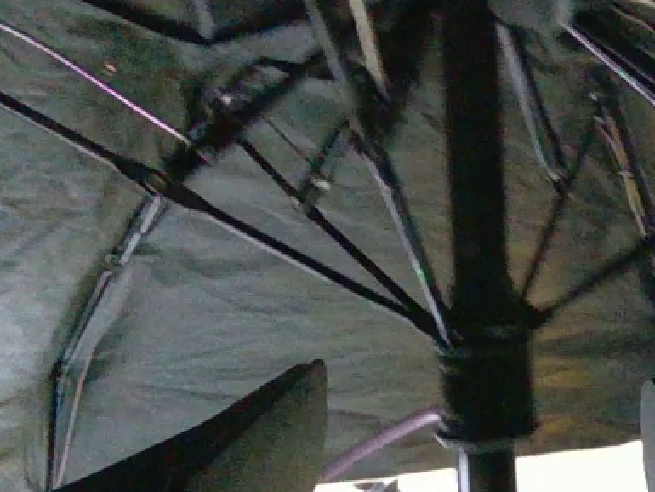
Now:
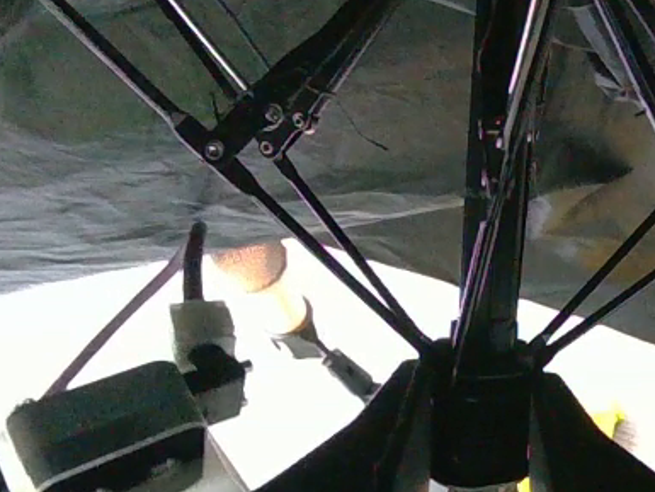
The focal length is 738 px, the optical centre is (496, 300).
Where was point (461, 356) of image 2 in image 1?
moved
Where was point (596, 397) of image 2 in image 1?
[618, 487]
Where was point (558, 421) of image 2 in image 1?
on the gripper
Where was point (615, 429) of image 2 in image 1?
out of view
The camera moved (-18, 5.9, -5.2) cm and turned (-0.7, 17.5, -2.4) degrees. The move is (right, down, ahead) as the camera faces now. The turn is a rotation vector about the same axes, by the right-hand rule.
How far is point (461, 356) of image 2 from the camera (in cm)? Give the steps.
Same point in image 1: it moved, so can't triangulate
Depth ≈ 13.3 cm
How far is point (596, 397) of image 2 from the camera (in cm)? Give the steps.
Same point in image 1: (618, 487)
Lens distortion: small
With the camera's turn undone = (618, 487) rotated by (0.7, -17.5, 2.4) degrees = (383, 477)
Parallax in x = 383 - 596 = -213 px
Pixels from centre = 383 - 496 = -113 px
Depth = (focal length × move right - pixels from centre × move ahead) / parallax = (738 × (-18) - (-113) × (-5.2)) / (-213) = (-13284 - 587.6) / (-213) = -13871.6 / (-213) = 65.1 cm
